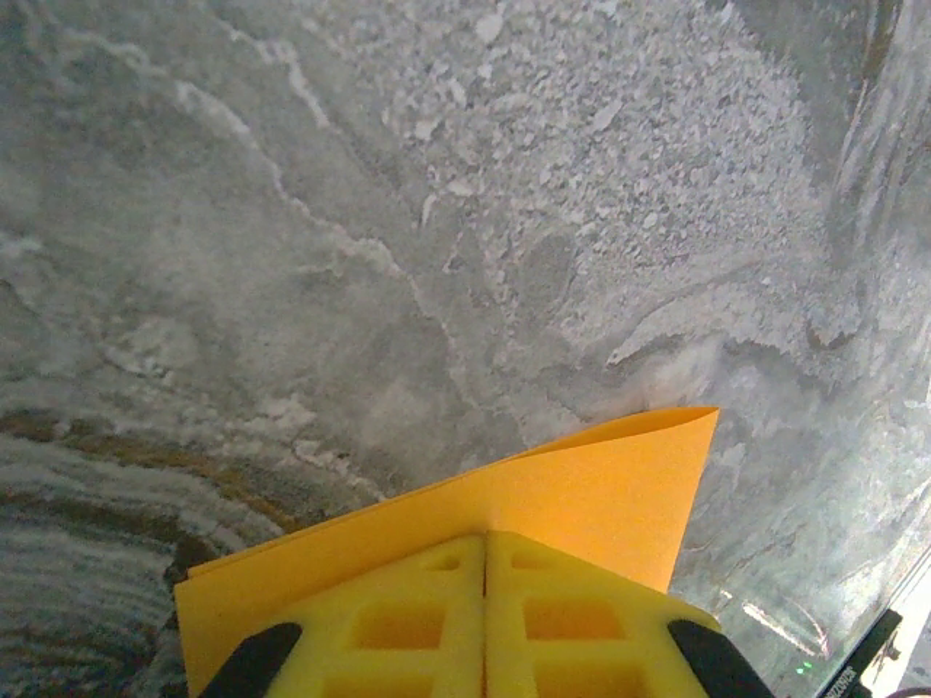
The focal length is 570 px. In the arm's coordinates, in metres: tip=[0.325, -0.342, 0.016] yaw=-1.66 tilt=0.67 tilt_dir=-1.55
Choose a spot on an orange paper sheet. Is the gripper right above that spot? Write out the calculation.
Orange paper sheet: at (602, 495)
Where the gripper would land: (477, 562)
Offset right in the picture ≈ 0.028 m
Offset up in the picture ≈ 0.002 m
Picture right, in the arm's axes = (cos(yaw), sin(yaw)) = (cos(-1.66), sin(-1.66)) = (-0.089, -0.996)
Picture up, in the arm's axes = (-sin(yaw), cos(yaw)) = (0.996, -0.089)
Move = offset right * picture right + offset up * picture up = 0.028 * (-0.089, -0.996) + 0.002 * (0.996, -0.089) = (-0.001, -0.028) m
New position = tip + move = (0.325, -0.342) + (-0.001, -0.028) = (0.324, -0.370) m
Distance to move = sqrt((-0.001)^2 + (-0.028)^2) = 0.028 m
Lined up (within 0.02 m)? 0.028 >= 0.02, so no
